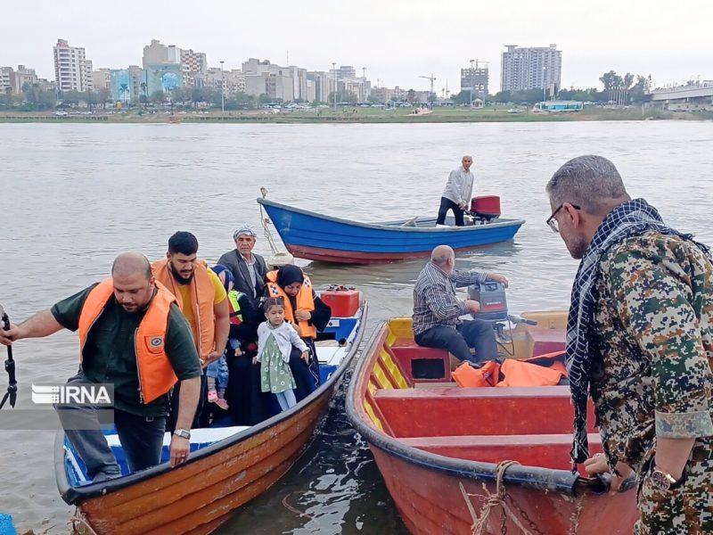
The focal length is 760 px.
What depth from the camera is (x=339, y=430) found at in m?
6.80

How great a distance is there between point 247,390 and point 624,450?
3.87 metres

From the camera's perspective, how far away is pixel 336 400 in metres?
7.33

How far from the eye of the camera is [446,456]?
437cm

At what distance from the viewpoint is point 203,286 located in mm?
5062

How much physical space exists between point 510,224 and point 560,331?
339 inches

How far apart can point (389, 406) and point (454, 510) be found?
4.53ft

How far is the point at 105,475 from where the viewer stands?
430cm

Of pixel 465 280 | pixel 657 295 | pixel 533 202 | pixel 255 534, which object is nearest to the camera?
pixel 657 295

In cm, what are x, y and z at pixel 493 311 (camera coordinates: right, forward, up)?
(133, 742, -43)

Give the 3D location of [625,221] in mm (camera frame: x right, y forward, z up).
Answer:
(799, 2262, 136)

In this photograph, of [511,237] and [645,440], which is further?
[511,237]

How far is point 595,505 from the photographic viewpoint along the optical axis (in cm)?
361

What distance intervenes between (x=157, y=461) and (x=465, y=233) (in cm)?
1107

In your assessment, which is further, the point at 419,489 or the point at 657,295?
the point at 419,489

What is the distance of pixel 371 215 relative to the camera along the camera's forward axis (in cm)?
2203

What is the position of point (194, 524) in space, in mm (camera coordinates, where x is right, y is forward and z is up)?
(-1051, 4945, -1671)

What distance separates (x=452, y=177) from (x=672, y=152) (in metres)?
37.6

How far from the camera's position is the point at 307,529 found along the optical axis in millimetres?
5297

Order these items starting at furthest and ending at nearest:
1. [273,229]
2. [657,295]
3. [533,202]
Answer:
[533,202]
[273,229]
[657,295]

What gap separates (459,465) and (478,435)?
133cm

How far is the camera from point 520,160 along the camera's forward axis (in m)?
41.3

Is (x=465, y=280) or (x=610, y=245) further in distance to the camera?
(x=465, y=280)
